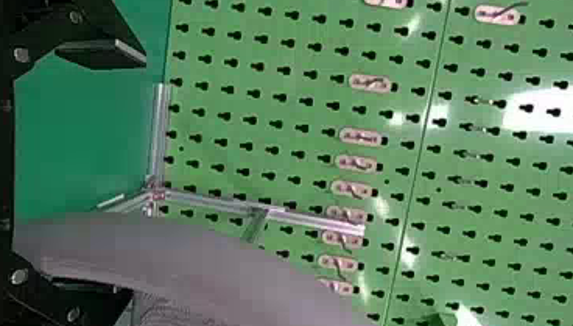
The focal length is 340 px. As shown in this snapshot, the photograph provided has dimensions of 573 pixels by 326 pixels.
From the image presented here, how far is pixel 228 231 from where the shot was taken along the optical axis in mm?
670

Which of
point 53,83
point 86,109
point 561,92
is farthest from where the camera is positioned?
point 561,92

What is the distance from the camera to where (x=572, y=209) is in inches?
24.18

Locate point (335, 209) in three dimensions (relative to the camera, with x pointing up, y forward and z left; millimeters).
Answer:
(-90, 647, -95)

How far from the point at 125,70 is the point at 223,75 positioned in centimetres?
17.2

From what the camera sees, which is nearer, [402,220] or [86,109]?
[86,109]

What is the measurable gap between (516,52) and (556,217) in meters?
0.319

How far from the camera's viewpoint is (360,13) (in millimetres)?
600

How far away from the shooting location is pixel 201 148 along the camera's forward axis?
652 millimetres

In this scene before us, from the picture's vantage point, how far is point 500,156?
0.612m

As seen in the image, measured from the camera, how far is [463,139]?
2.012 ft

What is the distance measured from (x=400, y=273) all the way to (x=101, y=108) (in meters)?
0.595

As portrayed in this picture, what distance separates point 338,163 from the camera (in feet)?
2.084

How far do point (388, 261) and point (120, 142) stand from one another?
528 millimetres

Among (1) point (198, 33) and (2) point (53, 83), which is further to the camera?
(1) point (198, 33)

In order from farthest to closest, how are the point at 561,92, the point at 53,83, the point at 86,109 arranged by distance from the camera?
the point at 561,92
the point at 86,109
the point at 53,83

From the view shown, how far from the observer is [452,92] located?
60.5cm

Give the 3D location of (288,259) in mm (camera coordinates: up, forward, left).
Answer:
(-192, 668, -5)

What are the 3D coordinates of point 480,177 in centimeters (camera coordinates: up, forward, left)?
(-2.6, 61.9, -36.5)

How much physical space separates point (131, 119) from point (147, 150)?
0.285 ft

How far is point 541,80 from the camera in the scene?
591 mm

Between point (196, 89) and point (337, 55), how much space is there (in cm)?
26.9
